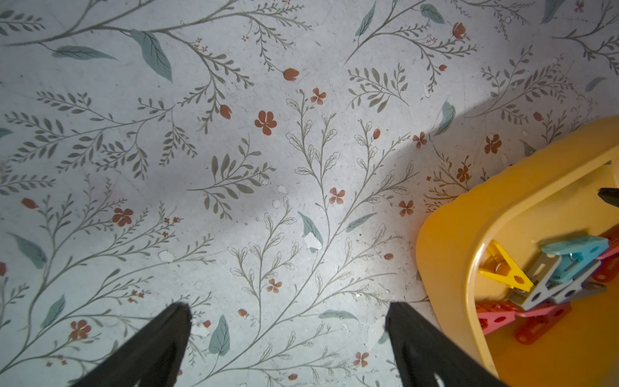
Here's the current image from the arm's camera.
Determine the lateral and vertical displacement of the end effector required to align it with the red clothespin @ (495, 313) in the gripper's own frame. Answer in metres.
Aligning the claw with the red clothespin @ (495, 313) in the gripper's frame takes 0.165 metres to the right and 0.078 metres down.
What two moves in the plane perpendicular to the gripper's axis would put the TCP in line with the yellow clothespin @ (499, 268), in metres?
To line the gripper up with the yellow clothespin @ (499, 268) in its own frame, it should move 0.169 metres to the right and 0.047 metres down.
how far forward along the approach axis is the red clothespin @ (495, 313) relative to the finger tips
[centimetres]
Still 5.6 centimetres.
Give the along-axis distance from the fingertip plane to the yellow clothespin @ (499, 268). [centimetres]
Approx. 7.2 centimetres.
